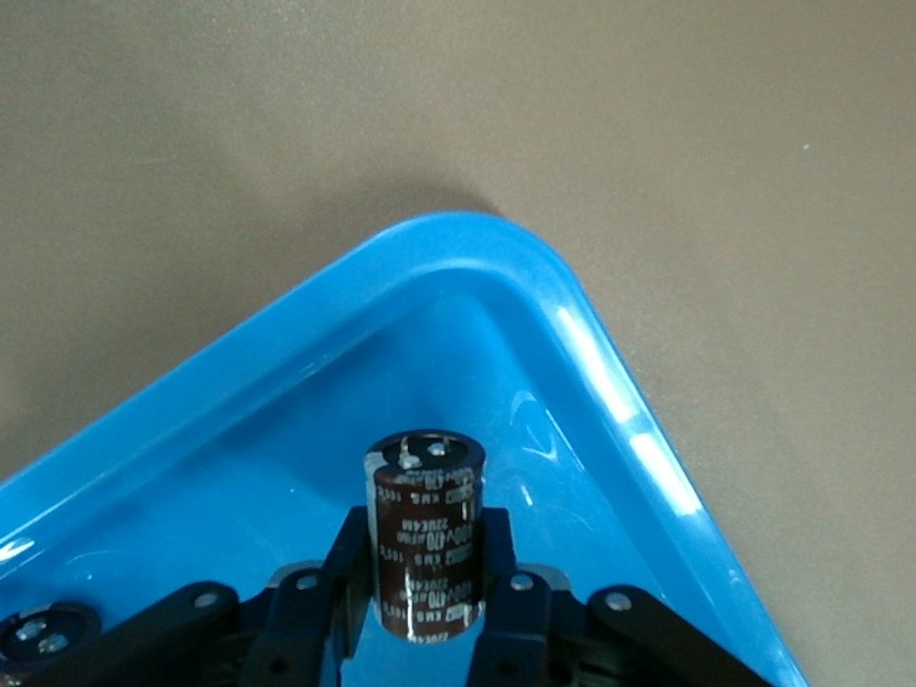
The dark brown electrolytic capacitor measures 2.6 cm across.
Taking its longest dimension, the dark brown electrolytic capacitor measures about 5.1 cm.
